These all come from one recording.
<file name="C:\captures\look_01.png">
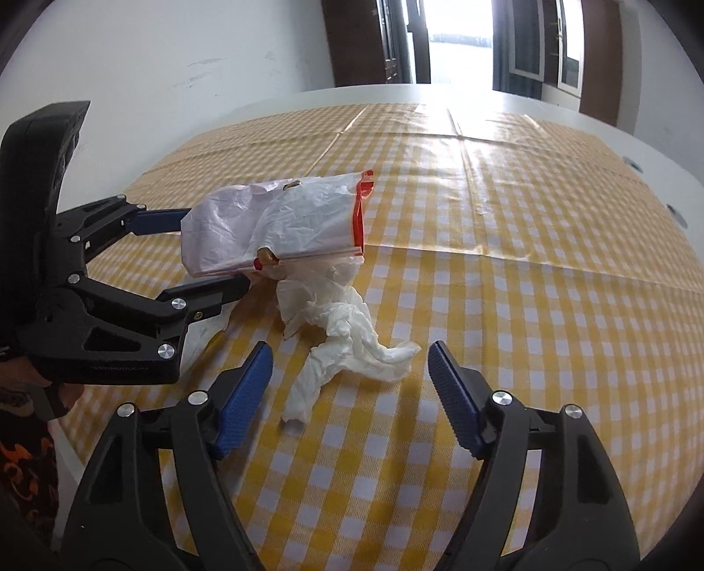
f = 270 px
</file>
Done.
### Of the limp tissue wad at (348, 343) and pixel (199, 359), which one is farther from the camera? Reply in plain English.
Pixel (199, 359).

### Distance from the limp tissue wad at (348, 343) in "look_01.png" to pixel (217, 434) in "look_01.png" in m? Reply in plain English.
0.078 m

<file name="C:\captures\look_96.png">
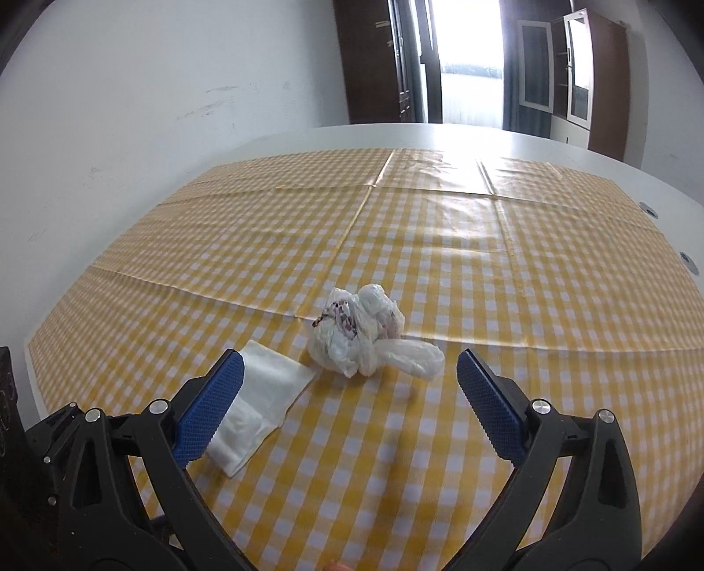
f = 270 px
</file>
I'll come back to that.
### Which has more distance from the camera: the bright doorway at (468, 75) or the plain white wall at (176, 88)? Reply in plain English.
The bright doorway is more distant.

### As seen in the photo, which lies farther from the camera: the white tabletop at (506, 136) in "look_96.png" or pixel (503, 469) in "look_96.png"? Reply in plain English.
The white tabletop at (506, 136) in "look_96.png" is deeper.

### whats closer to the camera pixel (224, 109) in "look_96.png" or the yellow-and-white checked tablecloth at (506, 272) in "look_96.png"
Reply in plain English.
the yellow-and-white checked tablecloth at (506, 272) in "look_96.png"

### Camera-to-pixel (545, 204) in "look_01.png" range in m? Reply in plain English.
Maybe 0.222 m.

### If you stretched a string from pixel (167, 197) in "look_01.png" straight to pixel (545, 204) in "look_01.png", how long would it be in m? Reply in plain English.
That's roughly 0.532 m.

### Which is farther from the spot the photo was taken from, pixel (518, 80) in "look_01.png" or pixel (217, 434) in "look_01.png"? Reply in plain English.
I'd go with pixel (518, 80) in "look_01.png".

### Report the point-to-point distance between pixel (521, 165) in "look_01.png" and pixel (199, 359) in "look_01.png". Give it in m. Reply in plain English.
~0.406 m

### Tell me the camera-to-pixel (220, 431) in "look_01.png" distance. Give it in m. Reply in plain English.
Its depth is about 0.066 m.

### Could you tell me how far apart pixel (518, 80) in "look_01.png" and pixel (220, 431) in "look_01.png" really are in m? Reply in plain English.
~3.419 m

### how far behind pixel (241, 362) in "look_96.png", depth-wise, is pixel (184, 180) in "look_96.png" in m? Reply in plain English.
I'd say 0.671 m.

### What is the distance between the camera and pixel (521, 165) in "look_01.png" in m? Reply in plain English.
I'd estimate 0.281 m.

